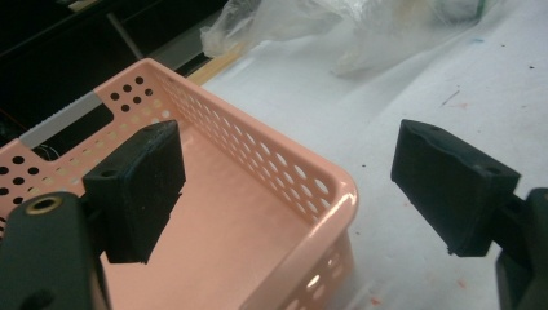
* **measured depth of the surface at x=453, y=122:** 22 centimeters
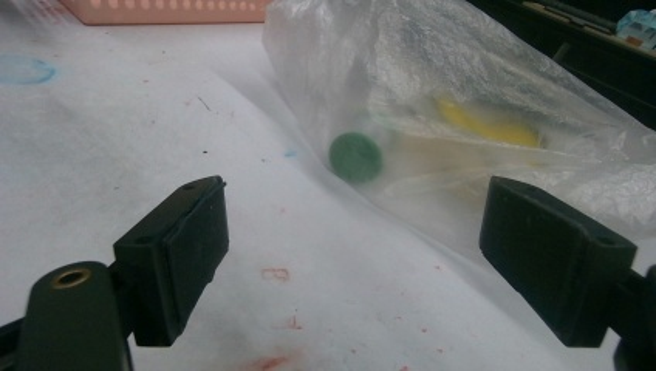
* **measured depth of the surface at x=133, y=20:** 34 centimeters
